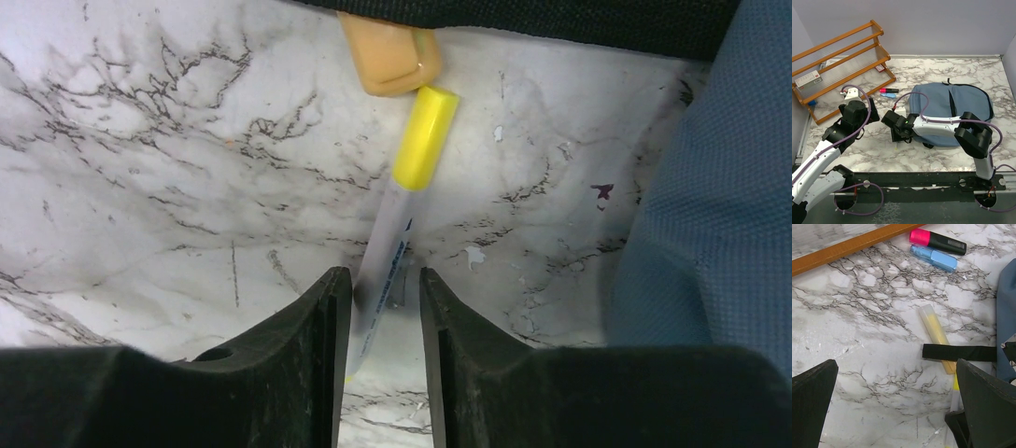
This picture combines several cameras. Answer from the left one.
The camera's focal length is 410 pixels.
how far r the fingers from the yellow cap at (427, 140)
about 5.5 cm
